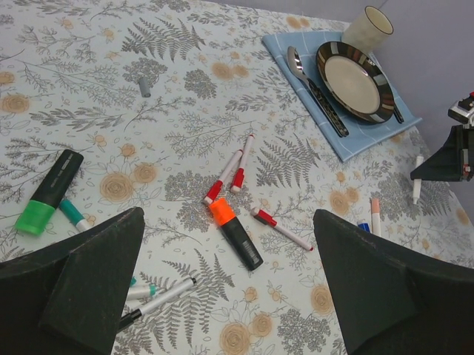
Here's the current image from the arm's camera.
the orange cap at (223, 212) aperture needed - 25 millimeters.
closer one (the orange cap at (223, 212), the black-ended white pen at (181, 288)) - The black-ended white pen.
estimated 3D distance, the teal-ended white pen at (68, 208) to the black-ended white pen at (181, 288) - 157 millimeters.
